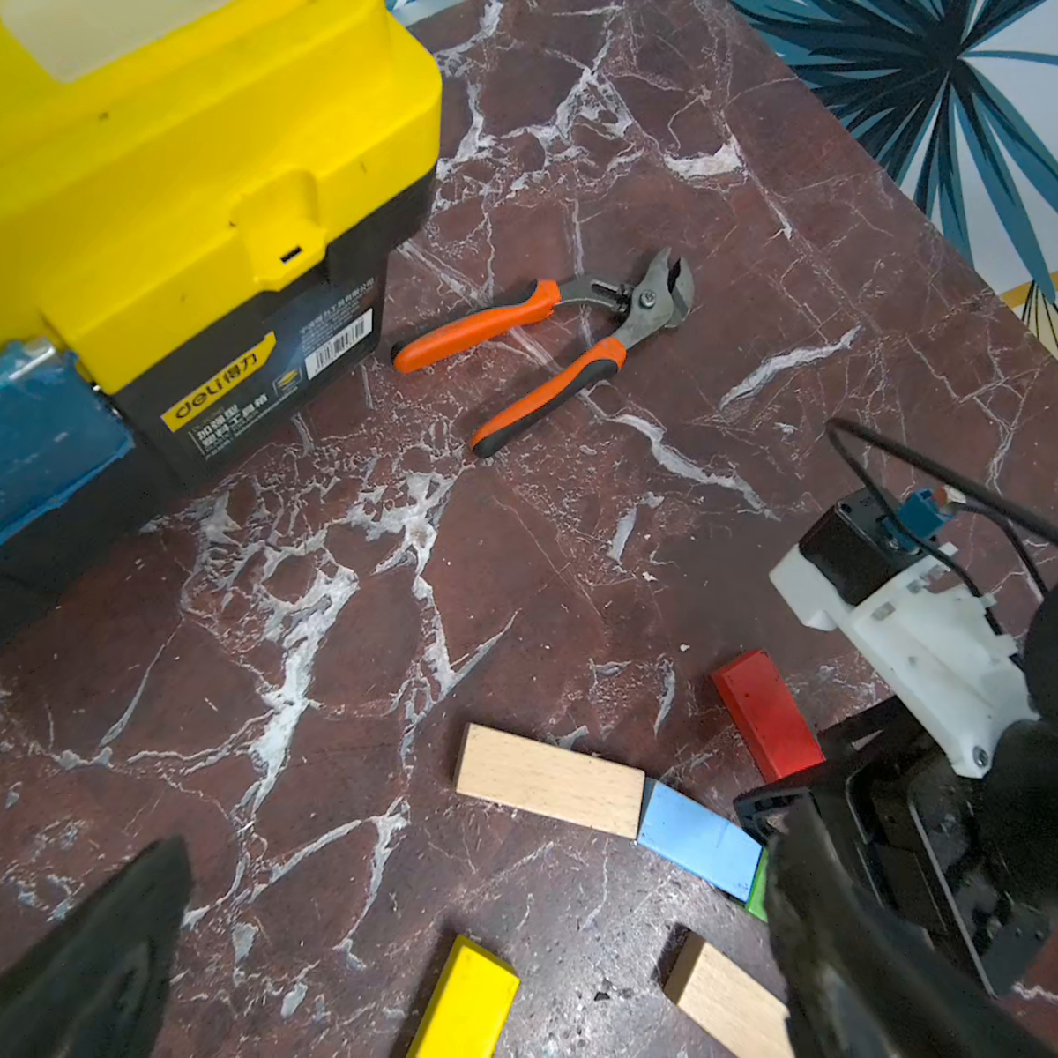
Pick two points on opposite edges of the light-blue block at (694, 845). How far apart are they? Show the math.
Real span ≈ 2.9 cm
Edges: (682, 867), (713, 812)
Span in the image = √((713 - 682)² + (867 - 812)²) = 63 px
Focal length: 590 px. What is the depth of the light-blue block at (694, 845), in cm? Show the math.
Distance = focal length × real span / span in the image = 590 × 2.9 / 63 = 27.2 cm
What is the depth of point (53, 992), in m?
0.065
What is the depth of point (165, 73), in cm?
15.1
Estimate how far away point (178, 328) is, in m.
0.175
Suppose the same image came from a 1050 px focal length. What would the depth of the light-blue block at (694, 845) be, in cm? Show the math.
Distance = focal length × real span / span in the image = 1050 × 2.9 / 63 = 48.3 cm
